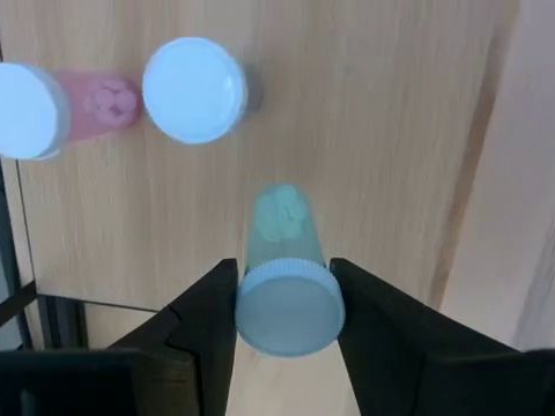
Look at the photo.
Query: If I'm looking through this camera, how far away is the pink bottle at <89, 104>? Tell me briefly.
Result: Looks like 12.3 centimeters.
Query: Relative to the camera, is the teal medicine bottle at <282, 225> farther off than point <162, 258>? (Y/N)
Result: N
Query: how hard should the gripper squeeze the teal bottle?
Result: Gently but firmly, so it doesn't slip or crush.
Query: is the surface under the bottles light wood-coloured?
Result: Yes, it has a light wood-grain look.
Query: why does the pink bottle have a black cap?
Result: The cap on the pink bottle is white, not black.
Query: For this image, determine the depth of point <413, 275>. Tell me briefly.
Result: Approximately 17.4 centimeters.
